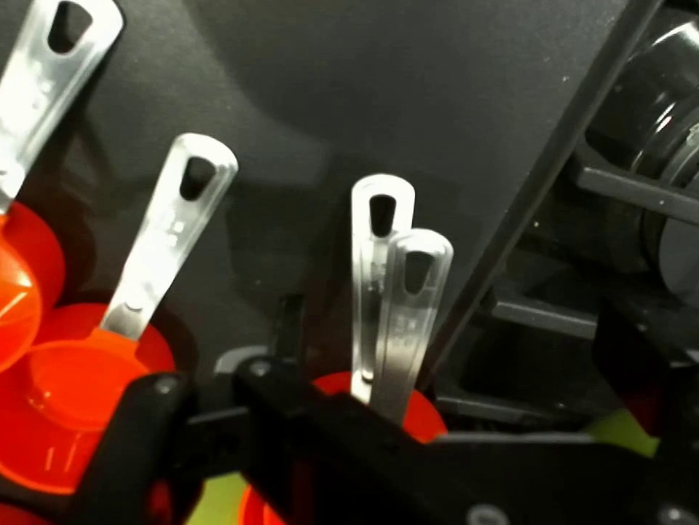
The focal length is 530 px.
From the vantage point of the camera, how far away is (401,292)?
0.167 meters

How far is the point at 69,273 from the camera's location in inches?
7.66

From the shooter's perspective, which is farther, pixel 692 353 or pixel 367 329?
pixel 367 329

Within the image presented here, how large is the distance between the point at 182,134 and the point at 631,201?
0.151 metres

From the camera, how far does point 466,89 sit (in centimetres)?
16.5

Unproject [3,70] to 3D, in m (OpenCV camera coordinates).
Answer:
(-0.099, -0.055, 0.154)

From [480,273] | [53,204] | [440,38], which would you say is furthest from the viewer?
[480,273]

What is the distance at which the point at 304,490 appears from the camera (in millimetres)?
97

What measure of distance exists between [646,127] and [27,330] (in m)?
0.255

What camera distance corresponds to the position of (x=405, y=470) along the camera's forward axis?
0.079 meters

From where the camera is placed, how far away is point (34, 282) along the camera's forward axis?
15.5 cm

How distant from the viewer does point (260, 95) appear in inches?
6.38

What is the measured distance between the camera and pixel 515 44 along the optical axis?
0.158 m

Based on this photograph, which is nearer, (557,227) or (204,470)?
(204,470)

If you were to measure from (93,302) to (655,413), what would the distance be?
0.184 metres

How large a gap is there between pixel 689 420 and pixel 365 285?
10.2 centimetres

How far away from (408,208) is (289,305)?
57 millimetres

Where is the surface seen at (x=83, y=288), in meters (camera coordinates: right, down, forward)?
(-0.098, 0.010, 0.199)

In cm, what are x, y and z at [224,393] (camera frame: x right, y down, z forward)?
(-2.7, 2.8, 11.6)

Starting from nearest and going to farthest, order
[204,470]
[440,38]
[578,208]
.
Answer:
[204,470] → [440,38] → [578,208]

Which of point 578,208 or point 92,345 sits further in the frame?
point 578,208

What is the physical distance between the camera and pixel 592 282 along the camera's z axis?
0.293 metres

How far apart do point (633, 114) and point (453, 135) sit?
0.111 metres
